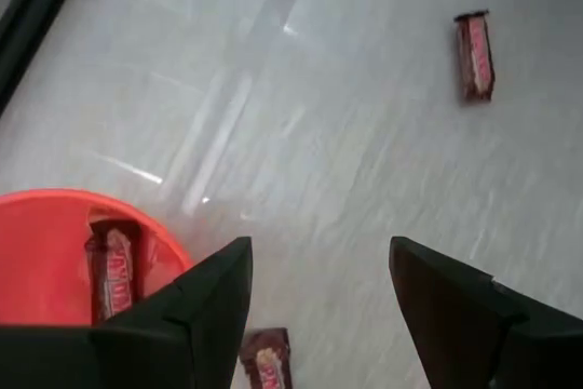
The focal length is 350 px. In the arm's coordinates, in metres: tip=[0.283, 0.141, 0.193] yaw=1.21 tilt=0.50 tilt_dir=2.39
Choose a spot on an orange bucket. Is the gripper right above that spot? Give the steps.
Orange bucket: pixel (15, 271)
Where the gripper would land: (258, 245)
Error right in the picture ≈ -0.163 m
Error up in the picture ≈ -0.016 m
Picture right, in the arm's axes = (cos(yaw), sin(yaw)) = (cos(1.21), sin(1.21)) = (0.353, 0.936)
Picture up, in the arm's axes = (-sin(yaw), cos(yaw)) = (-0.936, 0.353)
Move = error right * picture right + error up * picture up = -0.163 * (0.353, 0.936) + (-0.016) * (-0.936, 0.353) = (-0.043, -0.158) m
Target = tip + move = (0.283, 0.141) + (-0.043, -0.158) = (0.240, -0.017) m
Length of the move = sqrt((-0.043)^2 + (-0.158)^2) = 0.164 m
Lined up (within 0.02 m)? 0.164 >= 0.02, so no
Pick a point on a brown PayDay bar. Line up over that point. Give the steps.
Brown PayDay bar: pixel (472, 22)
Where the gripper would land: (258, 245)
Error right in the picture ≈ 0.200 m
Error up in the picture ≈ 0.209 m
Picture right, in the arm's axes = (cos(yaw), sin(yaw)) = (cos(1.21), sin(1.21)) = (0.353, 0.936)
Picture up, in the arm's axes = (-sin(yaw), cos(yaw)) = (-0.936, 0.353)
Move = error right * picture right + error up * picture up = 0.200 * (0.353, 0.936) + 0.209 * (-0.936, 0.353) = (-0.125, 0.261) m
Target = tip + move = (0.283, 0.141) + (-0.125, 0.261) = (0.158, 0.402) m
Length of the move = sqrt((-0.125)^2 + 0.261^2) = 0.289 m
Lined up before moving (within 0.02 m)? 0.289 >= 0.02, so no
